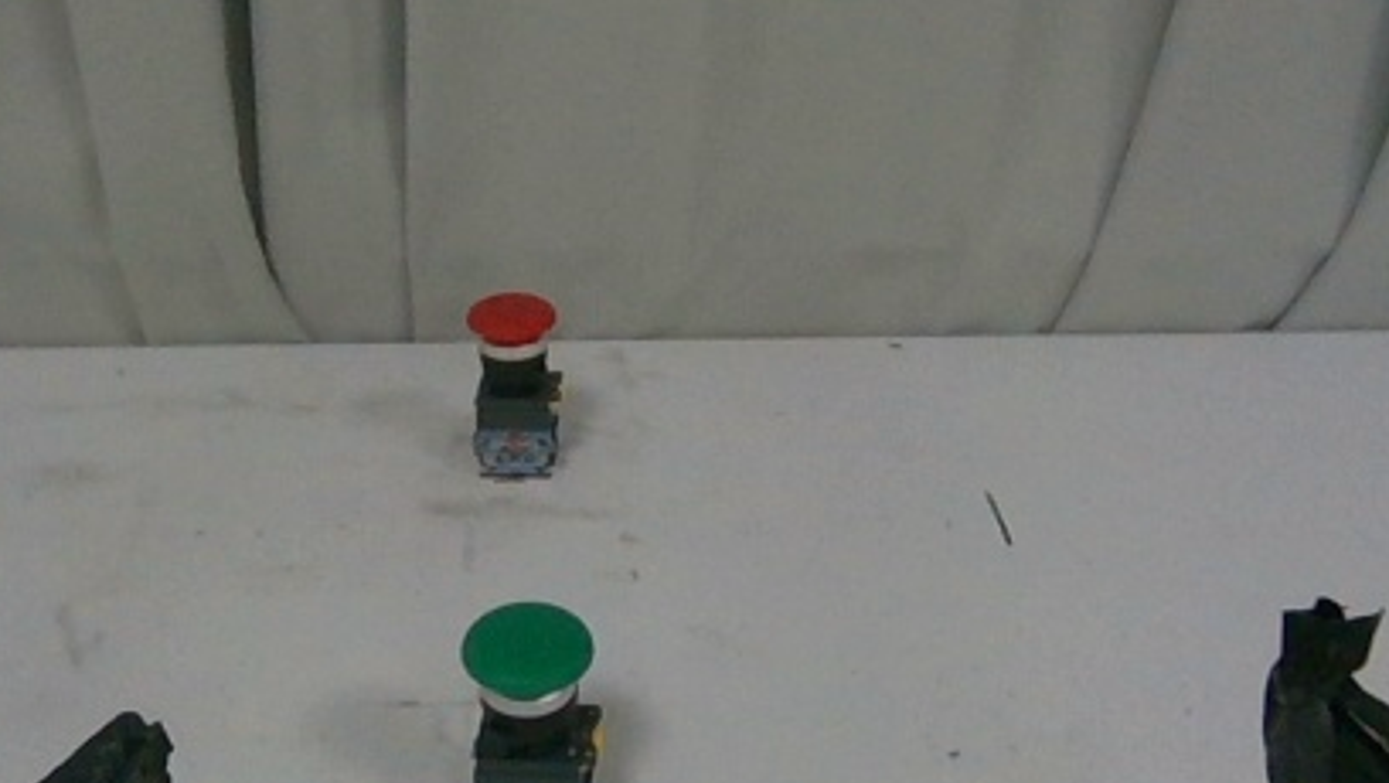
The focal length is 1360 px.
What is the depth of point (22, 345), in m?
0.706
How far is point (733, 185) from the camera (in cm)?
64.4
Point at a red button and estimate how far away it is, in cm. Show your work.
Pixel: (508, 321)
Edges: (468, 320), (556, 320)
Size in the image = 556 − 468 = 88 px
Actual size ≈ 3.7 cm
Distance from the camera = focal length × actual size ÷ size in the image = 1360 × 3.7 ÷ 88 = 57.2 cm
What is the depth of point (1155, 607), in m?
0.517
